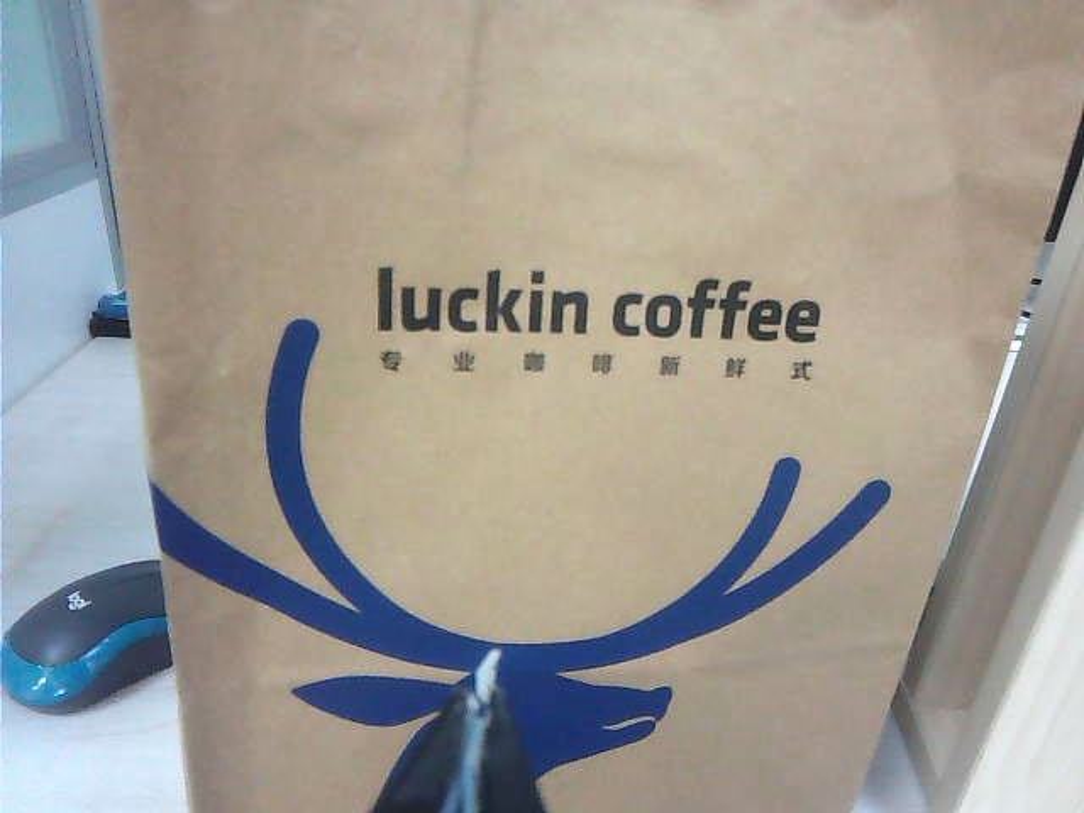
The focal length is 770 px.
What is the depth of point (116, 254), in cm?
70.8
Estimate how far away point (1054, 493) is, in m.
0.251
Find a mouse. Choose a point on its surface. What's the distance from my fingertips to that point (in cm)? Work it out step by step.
Where the fingertips would meet: at (481, 716), depth ≈ 9.5 cm
Mouse: at (85, 636), depth ≈ 32.3 cm
Forward = object depth - fingertip depth = 32.3 - 9.5 = 22.8 cm
Right of the fingertips ≈ -18.8 cm
Down from the fingertips ≈ 5.7 cm
Total distance = sqrt(forward^2 + right^2 + down^2) = sqrt(22.8^2 + (-18.8)^2 + 5.7^2) = 30.1 cm
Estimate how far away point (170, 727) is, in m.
0.319
